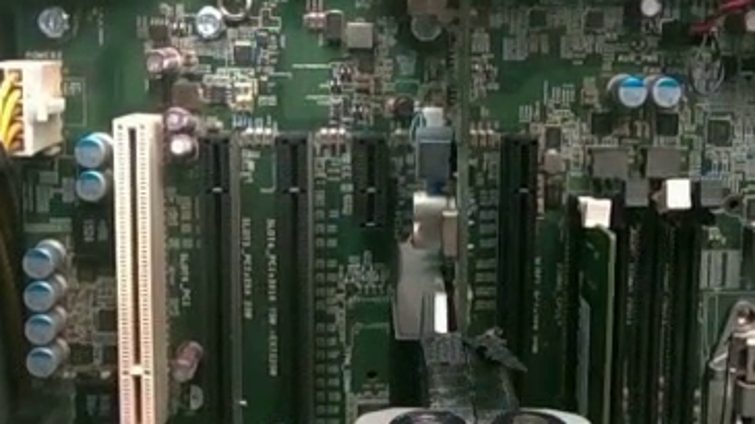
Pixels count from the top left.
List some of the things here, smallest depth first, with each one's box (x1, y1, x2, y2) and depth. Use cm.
1. blue capacitor: [74, 132, 114, 170], 21.5 cm
2. blue capacitor: [74, 170, 112, 203], 21.5 cm
3. blue capacitor: [21, 238, 68, 279], 21.6 cm
4. blue capacitor: [23, 275, 68, 312], 21.7 cm
5. blue capacitor: [23, 308, 68, 345], 21.7 cm
6. blue capacitor: [25, 339, 68, 378], 21.7 cm
7. black memory slot: [350, 134, 395, 230], 22.2 cm
8. black memory slot: [275, 132, 314, 424], 22.2 cm
9. black memory slot: [496, 134, 538, 362], 22.2 cm

